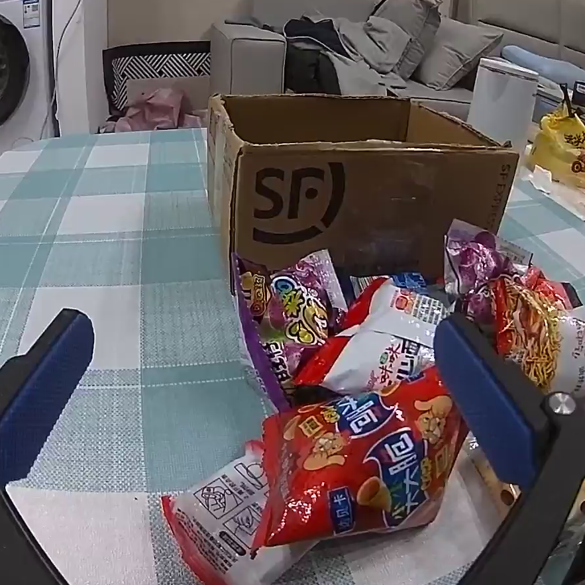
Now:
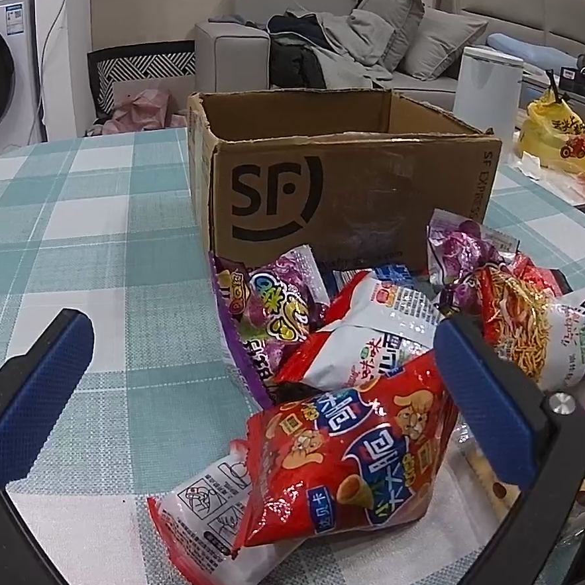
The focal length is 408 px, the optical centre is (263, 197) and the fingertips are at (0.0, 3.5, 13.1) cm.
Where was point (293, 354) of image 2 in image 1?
[312, 358]
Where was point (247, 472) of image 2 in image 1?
[263, 473]
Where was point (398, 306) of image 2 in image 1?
[416, 313]
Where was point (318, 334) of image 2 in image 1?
[336, 338]
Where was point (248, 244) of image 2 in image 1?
[267, 247]
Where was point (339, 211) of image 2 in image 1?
[359, 218]
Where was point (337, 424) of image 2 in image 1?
[358, 427]
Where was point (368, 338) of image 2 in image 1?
[387, 344]
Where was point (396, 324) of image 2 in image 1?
[414, 331]
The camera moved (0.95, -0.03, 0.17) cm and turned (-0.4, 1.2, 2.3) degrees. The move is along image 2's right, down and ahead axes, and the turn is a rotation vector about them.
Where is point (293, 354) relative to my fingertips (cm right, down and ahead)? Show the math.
Match in image 1: (312, 358)
Lens distortion: too large to triangulate
Estimated depth: about 20.7 cm
Right of the camera: about 1.7 cm
Down from the camera: about 8.5 cm
From the fingertips = (right, down, depth) - fingertips = (1.7, 8.5, 20.7) - (0.0, 3.5, 13.1) = (1.7, 5.0, 7.6) cm
Between the fingers? no
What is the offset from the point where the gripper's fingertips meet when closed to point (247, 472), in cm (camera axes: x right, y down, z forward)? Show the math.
Match in image 1: (263, 473)
Lens distortion: too large to triangulate
Estimated depth: about 16.0 cm
Right of the camera: about -0.7 cm
Down from the camera: about 13.0 cm
From the fingertips = (right, down, depth) - fingertips = (-0.7, 13.0, 16.0) - (0.0, 3.5, 13.1) = (-0.7, 9.5, 2.9) cm
Between the fingers? no
